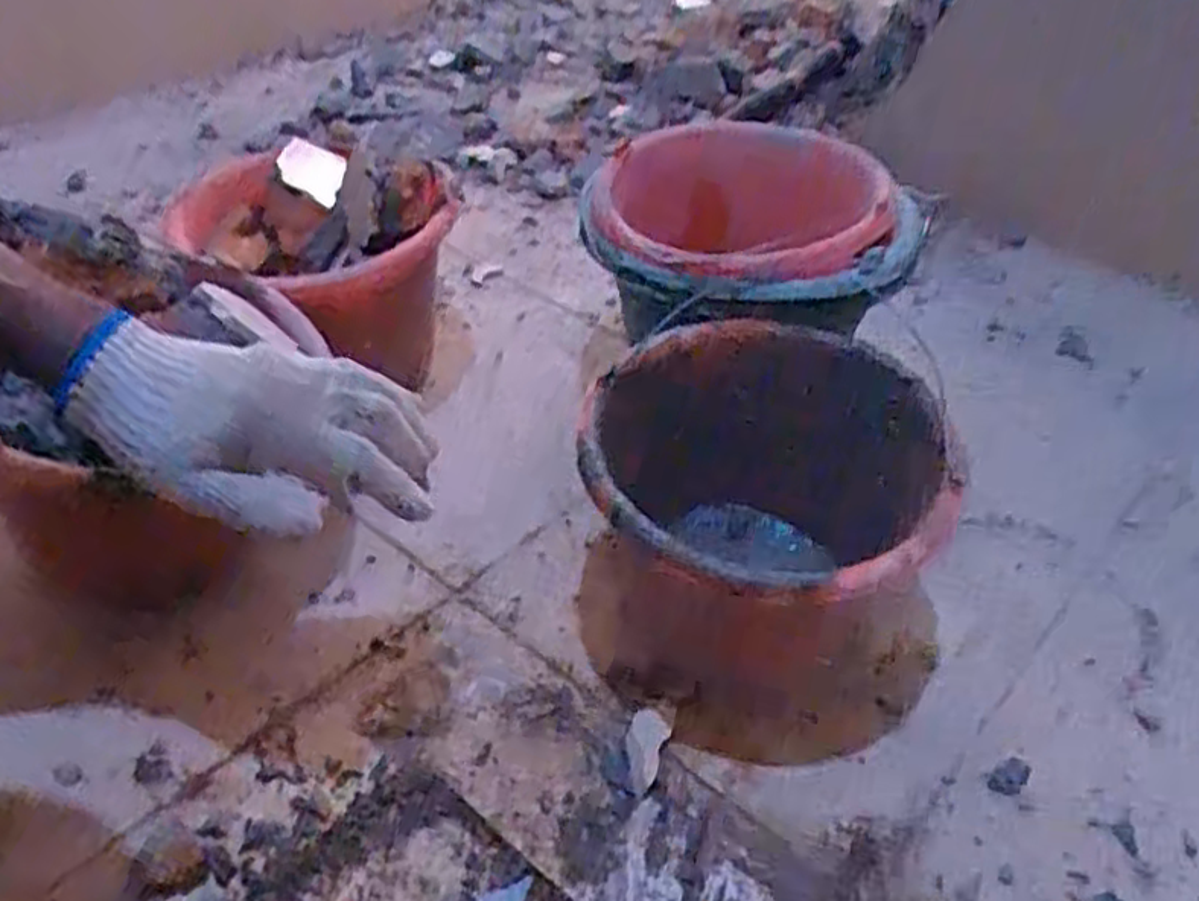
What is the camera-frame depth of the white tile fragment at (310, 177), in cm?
87.7
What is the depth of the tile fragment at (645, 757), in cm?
62.0
